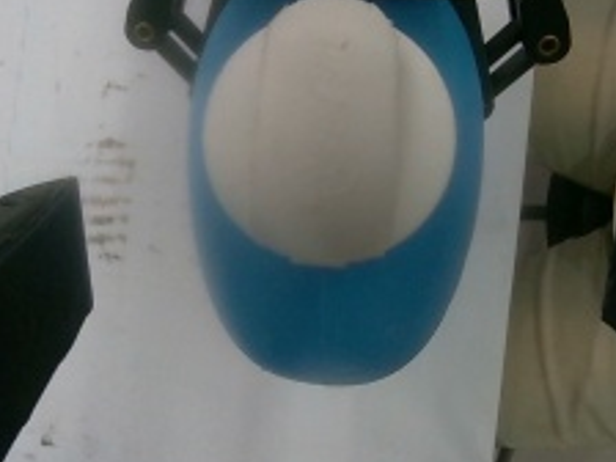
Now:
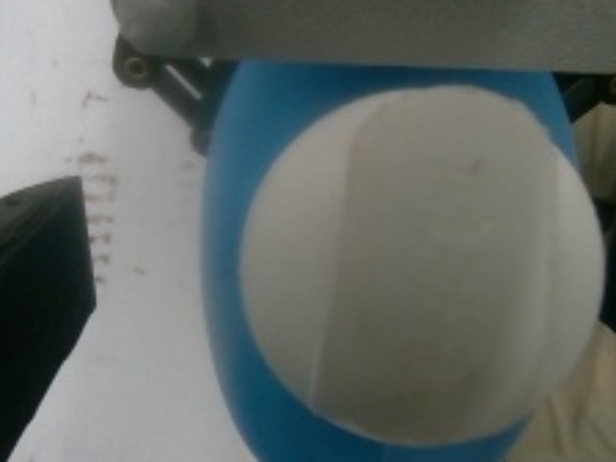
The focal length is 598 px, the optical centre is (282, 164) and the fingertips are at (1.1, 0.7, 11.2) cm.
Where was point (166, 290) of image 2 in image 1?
[180, 266]
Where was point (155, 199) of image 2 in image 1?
[168, 180]
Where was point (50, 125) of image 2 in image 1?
[73, 112]
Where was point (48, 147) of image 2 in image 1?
[70, 132]
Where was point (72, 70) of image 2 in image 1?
[94, 61]
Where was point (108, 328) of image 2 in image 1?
[126, 304]
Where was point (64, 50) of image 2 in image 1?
[86, 43]
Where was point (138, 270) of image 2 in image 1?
[153, 249]
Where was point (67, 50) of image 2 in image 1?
[88, 43]
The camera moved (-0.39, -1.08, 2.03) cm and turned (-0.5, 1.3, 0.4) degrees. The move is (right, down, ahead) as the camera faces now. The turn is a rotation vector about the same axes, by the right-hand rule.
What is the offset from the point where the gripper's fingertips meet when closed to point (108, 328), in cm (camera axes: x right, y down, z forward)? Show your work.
Match in image 1: (126, 304)
Lens distortion: small
Corrected for the turn = (126, 304) rotated by (0.5, -1.3, -0.4) degrees = (113, 300)
Disparity in y = 300 - 328 = -28 px
Pixels from centre = 300 - 164 = 136 px
Depth = (focal length * move down - pixels from centre * move ahead) / disparity = (598 * (-1.08) - 136 * 2.03) / (-28) = (-645.84 - 276.08) / (-28) = -921.92 / (-28) = 32.9 cm
Right of the camera = (x - centre x) * depth / focal length = (108 - 282) * 32.9 / 598 = -9.6 cm
Down from the camera = (y - centre y) * depth / focal length = (328 - 164) * 32.9 / 598 = 9.0 cm
Offset = (right, down, depth) - fingertips = (-9.6, 9.0, 32.9) - (1.1, 0.7, 11.2) = (-10.7, 8.3, 21.7) cm
Between the fingers? no
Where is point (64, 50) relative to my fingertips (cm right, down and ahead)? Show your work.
Match in image 1: (86, 43)
Lens distortion: small
Corrected for the turn = (86, 43) rotated by (0.5, -1.3, -0.4) degrees = (70, 38)
Disparity in y = 38 - 50 = -12 px
Pixels from centre = 38 - 164 = -126 px
Depth = (focal length * move down - pixels from centre * move ahead) / disparity = (598 * (-1.08) - (-126) * 2.03) / (-12) = (-645.84 - (-255.78)) / (-12) = -390.06 / (-12) = 32.5 cm
Right of the camera = (x - centre x) * depth / focal length = (64 - 282) * 32.5 / 598 = -11.8 cm
Down from the camera = (y - centre y) * depth / focal length = (50 - 164) * 32.5 / 598 = -6.2 cm
Offset = (right, down, depth) - fingertips = (-11.8, -6.2, 32.5) - (1.1, 0.7, 11.2) = (-12.9, -6.9, 21.3) cm
Between the fingers? no
